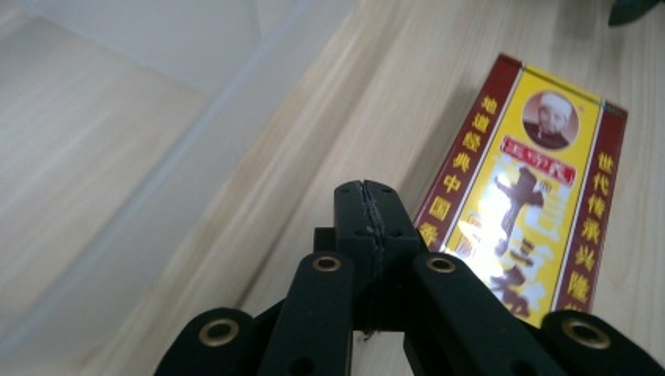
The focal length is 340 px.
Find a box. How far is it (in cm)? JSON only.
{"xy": [513, 213], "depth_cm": 11.5}
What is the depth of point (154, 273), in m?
0.113
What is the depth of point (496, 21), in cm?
20.2
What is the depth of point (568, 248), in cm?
11.1
